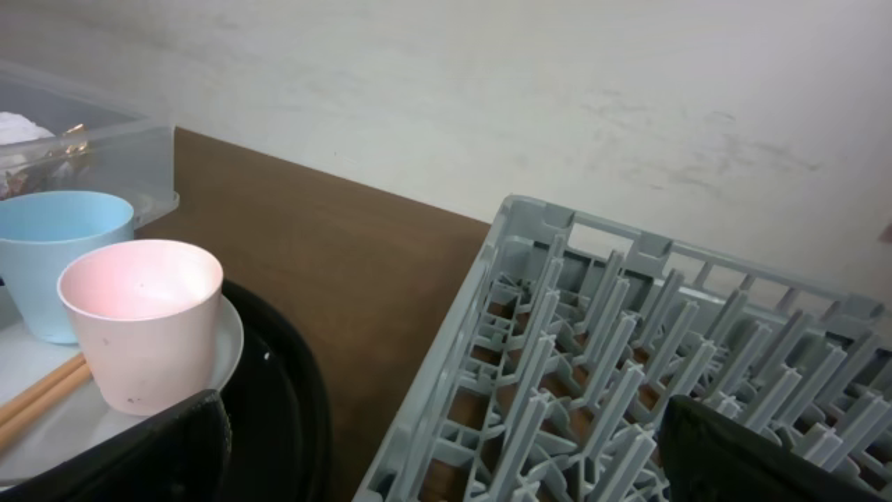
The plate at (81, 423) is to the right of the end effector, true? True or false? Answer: false
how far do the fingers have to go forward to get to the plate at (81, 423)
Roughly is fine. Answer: 12 cm
